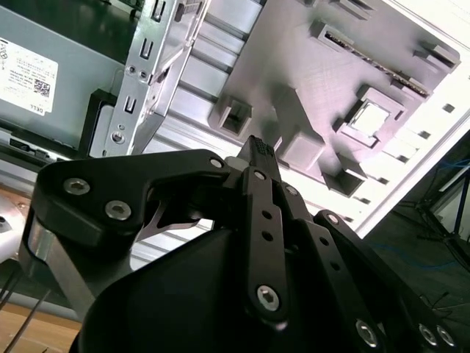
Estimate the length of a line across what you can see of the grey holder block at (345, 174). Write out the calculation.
True size ≈ 4.5 cm
Edge pixels: (334, 190), (355, 162)
Apparent size = √((355 - 334)² + (190 - 162)²) = 35 px
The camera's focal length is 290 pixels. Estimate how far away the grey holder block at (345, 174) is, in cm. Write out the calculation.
Depth = focal length · true size / apparent size = 290 · 4.5 / 35 = 37.3 cm
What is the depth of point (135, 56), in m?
0.17
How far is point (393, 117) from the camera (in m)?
0.35
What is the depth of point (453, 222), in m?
1.31
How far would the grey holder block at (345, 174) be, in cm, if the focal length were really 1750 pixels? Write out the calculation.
Depth = focal length · true size / apparent size = 1750 · 4.5 / 35 = 225.0 cm
